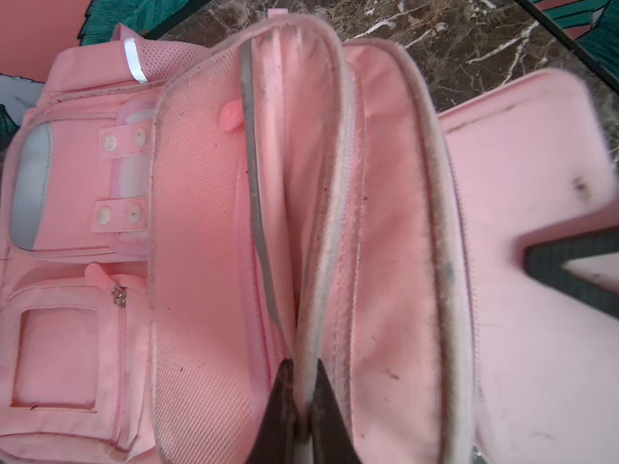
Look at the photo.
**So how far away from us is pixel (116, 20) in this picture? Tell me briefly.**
From where the picture was taken, pixel (116, 20) is about 30.3 centimeters away.

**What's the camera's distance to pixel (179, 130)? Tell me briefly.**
Pixel (179, 130) lies at roughly 16.1 centimeters from the camera.

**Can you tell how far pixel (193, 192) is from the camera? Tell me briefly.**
From the viewpoint of this photo, pixel (193, 192) is 14.8 centimeters away.

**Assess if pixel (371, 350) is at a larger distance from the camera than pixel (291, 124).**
No

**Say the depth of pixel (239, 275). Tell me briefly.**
The depth of pixel (239, 275) is 12.5 centimeters.

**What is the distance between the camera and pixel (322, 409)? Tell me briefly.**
Pixel (322, 409) sits 7.0 centimeters from the camera.

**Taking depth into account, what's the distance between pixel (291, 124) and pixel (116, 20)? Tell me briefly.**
The 3D distance between pixel (291, 124) and pixel (116, 20) comes to 36.4 centimeters.

